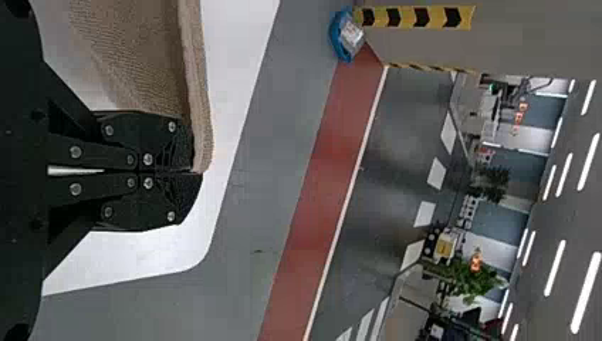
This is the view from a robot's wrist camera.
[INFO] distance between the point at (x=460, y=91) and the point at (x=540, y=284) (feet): 17.0
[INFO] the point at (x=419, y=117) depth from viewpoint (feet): 15.0
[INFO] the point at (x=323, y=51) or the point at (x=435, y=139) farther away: point at (x=435, y=139)
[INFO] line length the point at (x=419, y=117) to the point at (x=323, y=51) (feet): 9.7
